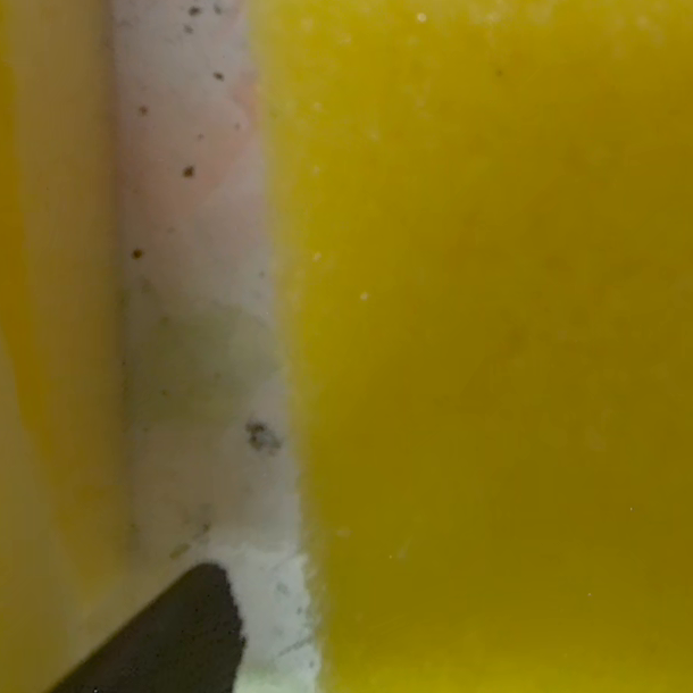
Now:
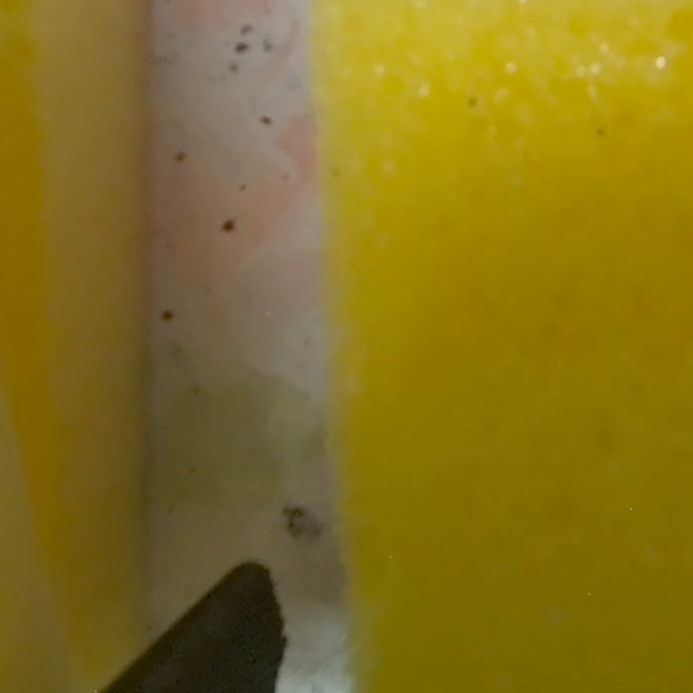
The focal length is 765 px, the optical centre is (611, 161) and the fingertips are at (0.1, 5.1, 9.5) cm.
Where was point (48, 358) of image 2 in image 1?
[27, 278]
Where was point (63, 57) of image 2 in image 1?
[29, 13]
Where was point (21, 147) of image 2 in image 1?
out of view
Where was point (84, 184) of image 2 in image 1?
[55, 129]
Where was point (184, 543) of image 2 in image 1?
[160, 458]
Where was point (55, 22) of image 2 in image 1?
out of view
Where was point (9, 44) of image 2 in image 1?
out of view
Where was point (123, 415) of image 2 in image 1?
[99, 338]
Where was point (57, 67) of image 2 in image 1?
[24, 22]
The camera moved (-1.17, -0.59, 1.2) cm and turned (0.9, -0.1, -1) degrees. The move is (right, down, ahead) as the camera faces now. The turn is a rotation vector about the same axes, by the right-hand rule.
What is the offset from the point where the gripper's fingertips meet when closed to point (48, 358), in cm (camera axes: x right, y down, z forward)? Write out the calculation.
Match in image 1: (27, 278)
Lens distortion: small
With the camera's turn undone = (27, 278) rotated by (-0.9, 0.1, 1) degrees = (26, 280)
Parallax in y = 280 - 358 = -78 px
Pixels from centre = 280 - 161 = 119 px
Depth = (focal length * move down - pixels from centre * move ahead) / parallax = (765 * (-0.59) - 119 * 1.2) / (-78) = (-451.35 - 142.8) / (-78) = -594.15 / (-78) = 7.6 cm
Right of the camera ≈ -5.6 cm
Down from the camera ≈ 1.8 cm
Offset = (right, down, depth) - fingertips = (-5.6, 1.8, 7.6) - (0.1, 5.1, 9.5) = (-5.7, -3.3, -1.9) cm
Between the fingers? no
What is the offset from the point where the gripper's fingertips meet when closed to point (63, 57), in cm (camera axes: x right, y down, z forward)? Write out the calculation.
Match in image 1: (29, 13)
Lens distortion: small, but non-square pixels can throw off triangulation
Depth ≈ 8.2 cm
Right of the camera = (x - centre x) * depth / focal length = (63 - 611) * 8.2 / 765 = -5.9 cm
Down from the camera = (y - centre y) * depth / focal length = (57 - 161) * 8.2 / 765 = -1.1 cm
Offset = (right, down, depth) - fingertips = (-5.9, -1.1, 8.2) - (0.1, 5.1, 9.5) = (-6.0, -6.2, -1.3) cm
Between the fingers? no
